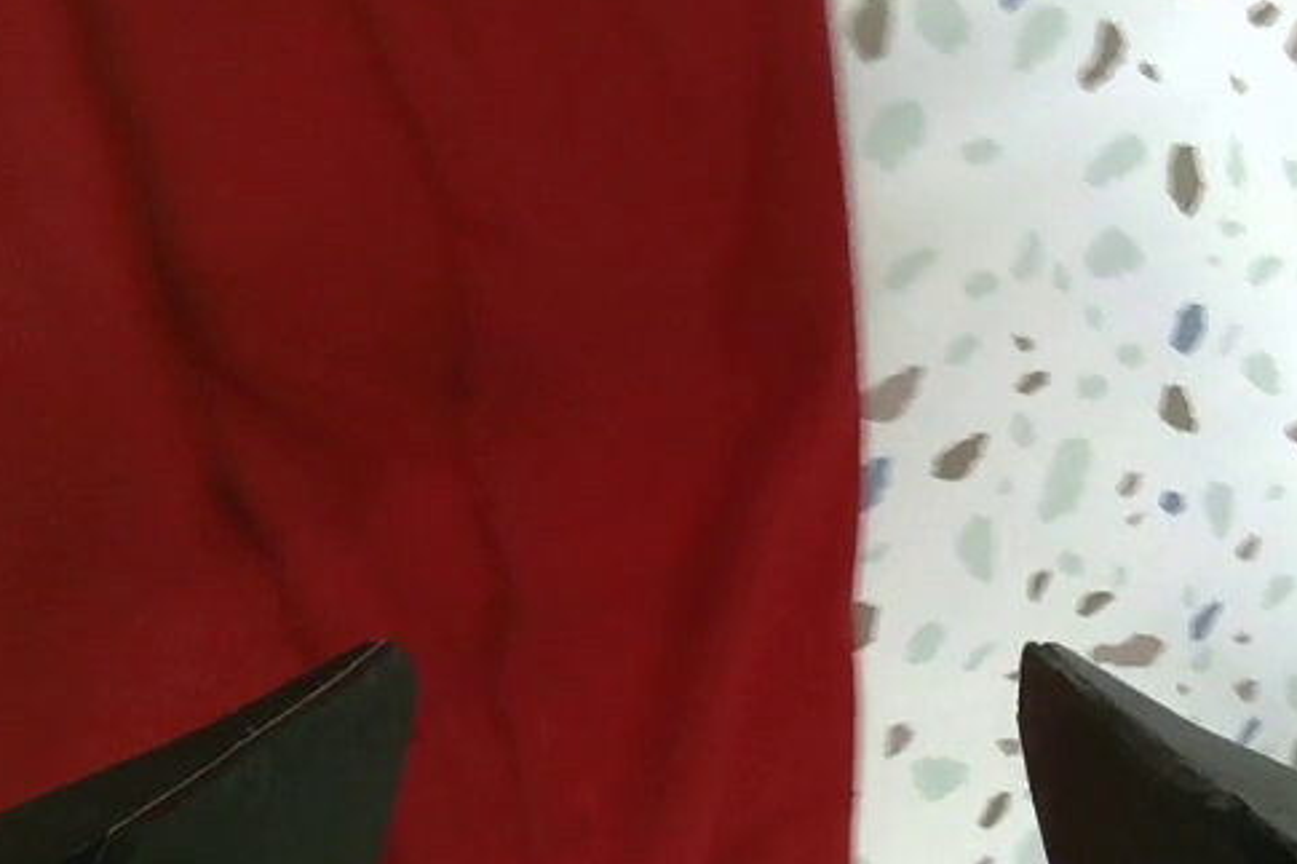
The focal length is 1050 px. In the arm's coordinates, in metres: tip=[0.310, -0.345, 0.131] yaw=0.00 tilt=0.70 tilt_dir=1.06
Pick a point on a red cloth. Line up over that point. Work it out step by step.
Red cloth: pixel (373, 226)
Where the gripper would land: (545, 486)
Error right in the image ≈ -0.034 m
Error up in the image ≈ 0.060 m
Image right, in the arm's axes = (cos(yaw), sin(yaw)) = (cos(0.00), sin(0.00)) = (1.000, 0.000)
Image up, in the arm's axes = (-sin(yaw), cos(yaw)) = (0.000, 1.000)
Move = error right × image right + error up × image up = -0.034 × (1.000, 0.000) + 0.060 × (0.000, 1.000) = (-0.034, 0.060) m
Target = tip + move = (0.310, -0.345) + (-0.034, 0.060) = (0.276, -0.285) m
Length of the move = √((-0.034)² + 0.060²) = 0.069 m
Already lined up (within 0.02 m)? 0.069 ≥ 0.02, so no
